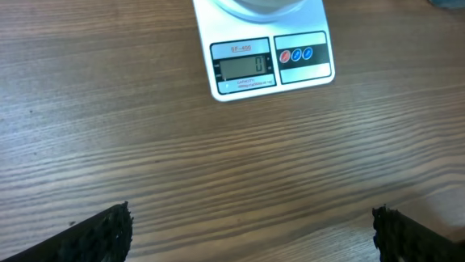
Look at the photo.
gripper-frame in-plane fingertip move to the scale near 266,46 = Right: 9 millimeters / up: 25 millimeters
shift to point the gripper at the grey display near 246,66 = Left: 13 millimeters / up: 6 millimeters
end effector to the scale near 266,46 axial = 232 millimeters
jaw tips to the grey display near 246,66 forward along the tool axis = 217 millimeters
